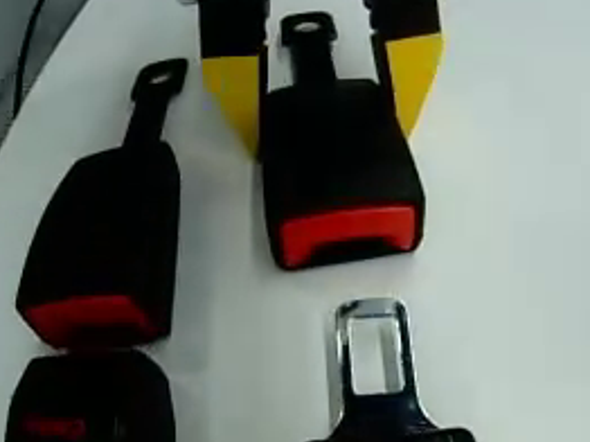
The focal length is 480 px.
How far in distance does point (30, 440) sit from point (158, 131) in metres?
0.140

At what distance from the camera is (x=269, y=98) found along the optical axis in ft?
0.604

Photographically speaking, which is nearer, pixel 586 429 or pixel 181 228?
pixel 586 429

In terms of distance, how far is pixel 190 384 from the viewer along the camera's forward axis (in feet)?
0.476

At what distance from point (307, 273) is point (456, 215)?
2.38 inches

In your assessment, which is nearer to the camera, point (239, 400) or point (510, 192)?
point (239, 400)

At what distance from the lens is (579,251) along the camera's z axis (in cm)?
15.8

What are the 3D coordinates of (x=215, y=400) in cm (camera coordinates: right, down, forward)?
(-2.6, 5.5, 14.1)

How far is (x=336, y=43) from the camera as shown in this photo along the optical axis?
0.763ft

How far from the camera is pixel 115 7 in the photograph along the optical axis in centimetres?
31.0

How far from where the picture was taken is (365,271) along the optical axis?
0.529ft

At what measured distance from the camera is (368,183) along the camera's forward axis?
147 mm

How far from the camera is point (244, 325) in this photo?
156 millimetres

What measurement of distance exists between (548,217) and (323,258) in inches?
3.59

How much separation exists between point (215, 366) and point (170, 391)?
0.68 inches

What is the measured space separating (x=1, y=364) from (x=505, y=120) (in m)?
0.237

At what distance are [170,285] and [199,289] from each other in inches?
0.66

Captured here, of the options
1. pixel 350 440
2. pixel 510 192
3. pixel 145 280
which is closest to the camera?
pixel 350 440

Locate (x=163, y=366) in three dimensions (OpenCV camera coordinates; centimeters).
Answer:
(-4.5, 4.6, 15.0)

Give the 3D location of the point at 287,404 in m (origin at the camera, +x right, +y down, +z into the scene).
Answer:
(-0.003, 0.055, 0.138)

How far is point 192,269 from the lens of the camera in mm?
171

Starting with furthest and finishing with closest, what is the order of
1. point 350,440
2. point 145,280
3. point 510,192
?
point 510,192, point 145,280, point 350,440
